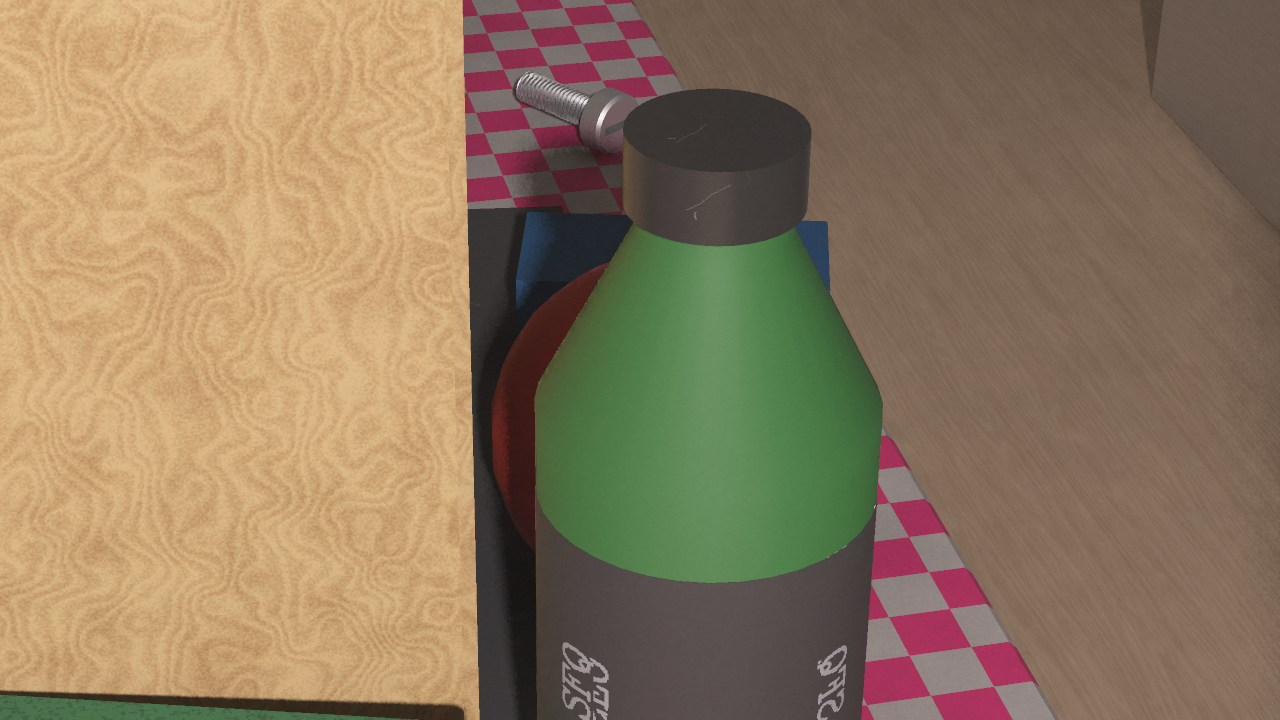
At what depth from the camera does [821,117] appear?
7.289ft

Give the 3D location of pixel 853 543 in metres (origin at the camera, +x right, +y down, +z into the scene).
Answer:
(0.036, 0.031, 0.439)

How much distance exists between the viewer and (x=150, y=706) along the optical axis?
1.691 feet

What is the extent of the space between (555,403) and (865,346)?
1477mm

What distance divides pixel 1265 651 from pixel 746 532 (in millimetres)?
1238

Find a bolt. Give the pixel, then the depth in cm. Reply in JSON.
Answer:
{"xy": [581, 109], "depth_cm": 77.9}

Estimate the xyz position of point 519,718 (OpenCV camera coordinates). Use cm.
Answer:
(-2.5, 7.6, 55.4)

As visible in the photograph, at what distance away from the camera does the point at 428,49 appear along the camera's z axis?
46.8 centimetres

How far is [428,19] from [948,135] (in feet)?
5.776

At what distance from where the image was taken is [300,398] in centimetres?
50.1

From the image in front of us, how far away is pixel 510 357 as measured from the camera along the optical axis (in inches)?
22.47

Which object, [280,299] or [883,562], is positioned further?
[883,562]

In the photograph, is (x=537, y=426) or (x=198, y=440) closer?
(x=537, y=426)

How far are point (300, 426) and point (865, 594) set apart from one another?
12.0 centimetres

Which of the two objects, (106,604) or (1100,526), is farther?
(1100,526)

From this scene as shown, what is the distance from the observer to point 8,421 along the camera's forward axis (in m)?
0.494

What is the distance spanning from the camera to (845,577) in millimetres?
440

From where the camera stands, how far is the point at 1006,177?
2131mm
